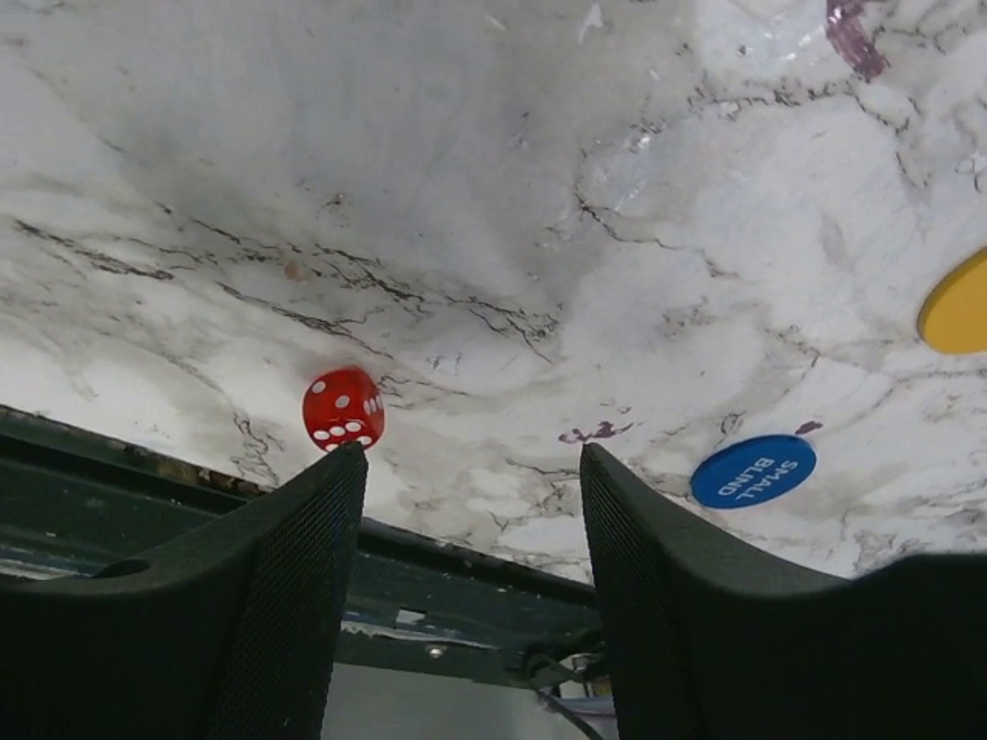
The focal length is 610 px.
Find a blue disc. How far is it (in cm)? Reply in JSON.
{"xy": [748, 474], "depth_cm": 23.6}
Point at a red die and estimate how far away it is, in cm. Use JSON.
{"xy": [341, 407], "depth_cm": 16.3}
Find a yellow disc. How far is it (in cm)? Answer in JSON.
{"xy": [953, 312], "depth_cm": 17.8}
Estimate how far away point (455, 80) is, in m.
0.115
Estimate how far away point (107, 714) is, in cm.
5.6
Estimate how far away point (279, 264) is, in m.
0.142
